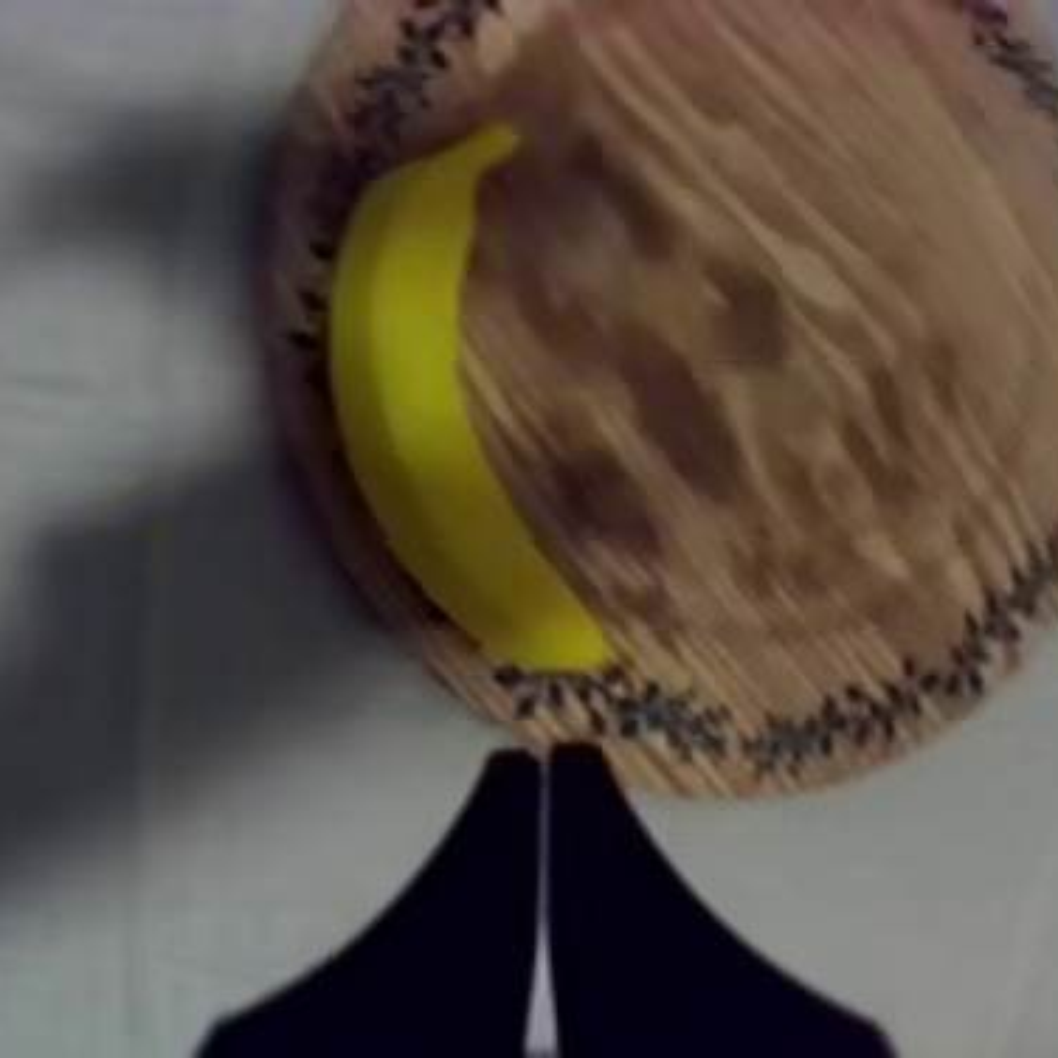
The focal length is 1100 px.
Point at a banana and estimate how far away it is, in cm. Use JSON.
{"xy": [423, 423], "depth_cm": 25.0}
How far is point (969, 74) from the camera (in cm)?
32.8
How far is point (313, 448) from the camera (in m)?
0.273
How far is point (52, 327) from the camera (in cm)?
25.7
